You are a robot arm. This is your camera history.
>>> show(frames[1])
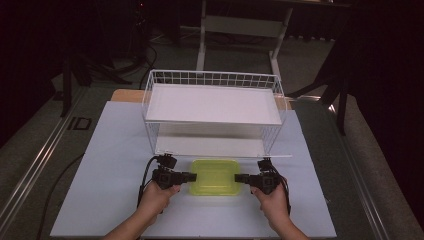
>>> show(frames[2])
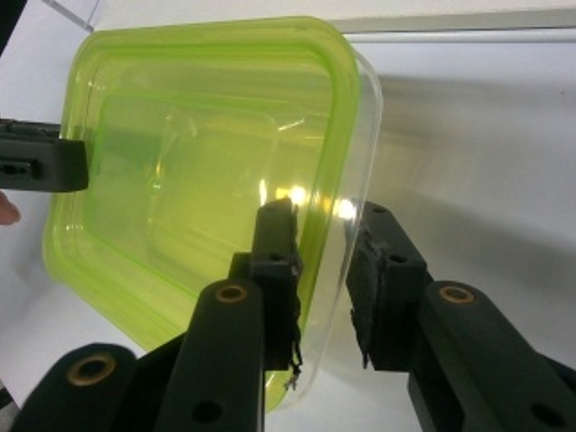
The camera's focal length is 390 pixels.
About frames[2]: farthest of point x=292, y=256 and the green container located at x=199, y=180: green container located at x=199, y=180
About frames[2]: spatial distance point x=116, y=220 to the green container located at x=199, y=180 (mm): 49
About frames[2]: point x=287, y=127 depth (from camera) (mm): 135
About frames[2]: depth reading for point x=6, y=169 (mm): 166
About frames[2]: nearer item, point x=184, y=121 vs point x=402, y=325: point x=402, y=325
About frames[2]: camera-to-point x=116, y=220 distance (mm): 186
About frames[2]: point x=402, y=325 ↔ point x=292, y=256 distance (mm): 25
